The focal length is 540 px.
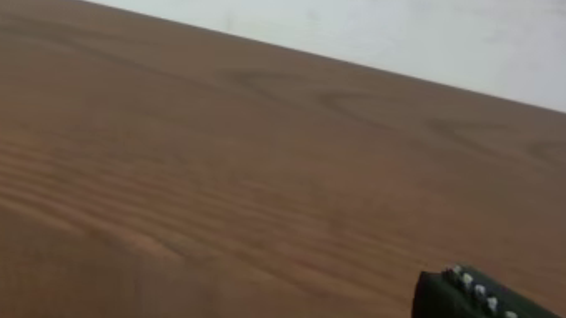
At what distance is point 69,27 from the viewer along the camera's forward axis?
532mm

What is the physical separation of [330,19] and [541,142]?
0.794ft

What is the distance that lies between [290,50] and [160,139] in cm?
24.7

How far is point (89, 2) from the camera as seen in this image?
593mm

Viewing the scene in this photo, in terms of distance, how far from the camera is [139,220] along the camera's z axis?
1.128 ft

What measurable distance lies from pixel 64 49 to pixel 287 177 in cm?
25.5

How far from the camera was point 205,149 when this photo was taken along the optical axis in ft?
1.392

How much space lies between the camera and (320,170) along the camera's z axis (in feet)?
1.453

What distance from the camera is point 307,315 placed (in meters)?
0.324

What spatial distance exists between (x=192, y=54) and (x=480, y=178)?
0.292 meters

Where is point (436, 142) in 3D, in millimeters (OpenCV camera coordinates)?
(138, -17, 529)

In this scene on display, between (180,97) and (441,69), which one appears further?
(441,69)

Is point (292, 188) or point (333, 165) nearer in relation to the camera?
point (292, 188)

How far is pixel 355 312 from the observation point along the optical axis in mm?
336

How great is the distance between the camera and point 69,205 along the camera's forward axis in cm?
33.7

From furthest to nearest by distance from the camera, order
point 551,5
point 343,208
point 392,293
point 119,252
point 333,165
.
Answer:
point 551,5 > point 333,165 > point 343,208 > point 392,293 > point 119,252

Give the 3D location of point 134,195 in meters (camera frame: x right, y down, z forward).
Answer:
(-0.101, 0.025, 0.360)

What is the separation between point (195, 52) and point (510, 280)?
345 mm

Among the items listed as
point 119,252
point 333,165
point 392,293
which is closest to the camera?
point 119,252

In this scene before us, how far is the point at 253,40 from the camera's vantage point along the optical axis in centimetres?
61.4

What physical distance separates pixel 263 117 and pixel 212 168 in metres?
0.098

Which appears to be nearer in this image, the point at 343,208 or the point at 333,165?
the point at 343,208

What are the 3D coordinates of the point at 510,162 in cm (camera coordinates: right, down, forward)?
(20.1, 0.1, 53.0)
